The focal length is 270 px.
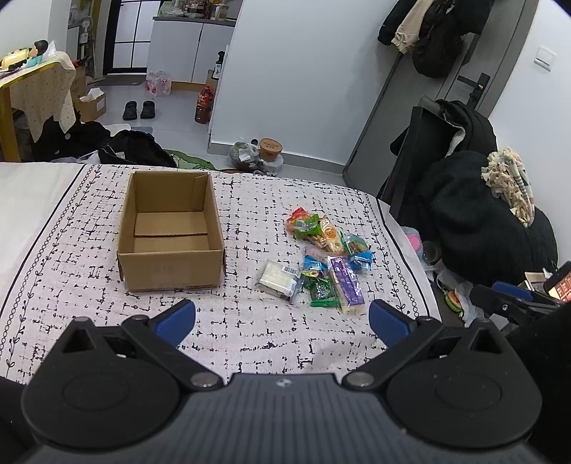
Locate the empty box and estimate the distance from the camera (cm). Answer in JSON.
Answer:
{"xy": [170, 266], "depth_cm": 35.0}

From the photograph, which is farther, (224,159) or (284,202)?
(224,159)

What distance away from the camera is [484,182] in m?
0.52

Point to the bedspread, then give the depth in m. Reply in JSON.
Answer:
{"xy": [71, 250], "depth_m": 0.381}

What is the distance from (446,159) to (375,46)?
1.08 m

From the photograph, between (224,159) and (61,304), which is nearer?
(61,304)

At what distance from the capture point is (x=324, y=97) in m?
1.42

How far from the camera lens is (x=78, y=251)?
0.39m

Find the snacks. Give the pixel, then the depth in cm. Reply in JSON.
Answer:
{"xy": [327, 262], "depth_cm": 51.8}

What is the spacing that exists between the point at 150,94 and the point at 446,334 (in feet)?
8.93

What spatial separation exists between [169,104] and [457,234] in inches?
89.52

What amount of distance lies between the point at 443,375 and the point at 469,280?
63.6 cm

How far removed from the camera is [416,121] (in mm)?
562

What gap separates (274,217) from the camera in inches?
23.10

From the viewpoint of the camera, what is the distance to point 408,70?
45.42 inches

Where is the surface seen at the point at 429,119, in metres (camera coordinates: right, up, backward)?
(0.379, 0.306, -0.560)

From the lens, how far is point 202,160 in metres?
1.48

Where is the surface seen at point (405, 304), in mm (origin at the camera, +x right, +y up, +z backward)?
(254, -136, -494)

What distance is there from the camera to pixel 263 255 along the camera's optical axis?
20.20 inches

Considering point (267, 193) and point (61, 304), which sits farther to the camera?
point (267, 193)
